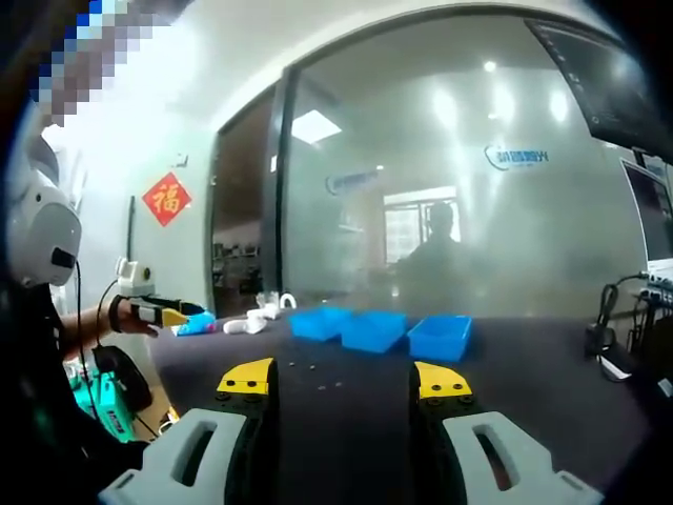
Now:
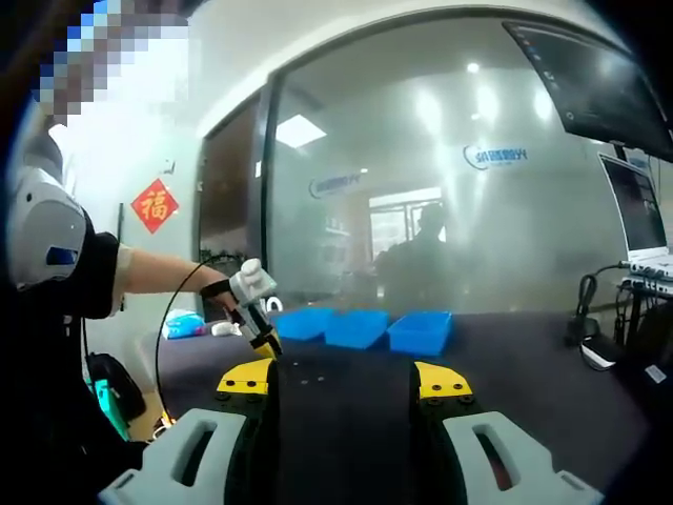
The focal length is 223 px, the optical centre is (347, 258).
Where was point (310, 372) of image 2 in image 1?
[328, 377]
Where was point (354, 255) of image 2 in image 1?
[369, 252]
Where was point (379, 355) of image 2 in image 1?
[397, 359]
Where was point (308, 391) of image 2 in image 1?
[319, 393]
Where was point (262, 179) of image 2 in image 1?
[277, 174]
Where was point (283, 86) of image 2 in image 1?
[298, 81]
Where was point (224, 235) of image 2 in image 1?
[238, 229]
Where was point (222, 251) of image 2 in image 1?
[235, 246]
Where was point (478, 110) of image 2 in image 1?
[495, 110]
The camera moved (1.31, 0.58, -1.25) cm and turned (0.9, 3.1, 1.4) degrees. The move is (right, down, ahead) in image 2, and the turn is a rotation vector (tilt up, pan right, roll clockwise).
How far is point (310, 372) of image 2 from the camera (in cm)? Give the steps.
Same point in image 1: (328, 377)
Lens distortion: too large to triangulate
Estimated depth ≈ 35.3 cm
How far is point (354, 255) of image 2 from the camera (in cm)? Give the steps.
Same point in image 1: (369, 252)
Lens distortion: small
Without the rotation = (369, 252) rotated by (-0.9, -3.1, -1.4) degrees = (357, 255)
Parallax in x = 357 - 354 = 3 px, too small to triangulate
Estimated depth ≈ 83.7 cm
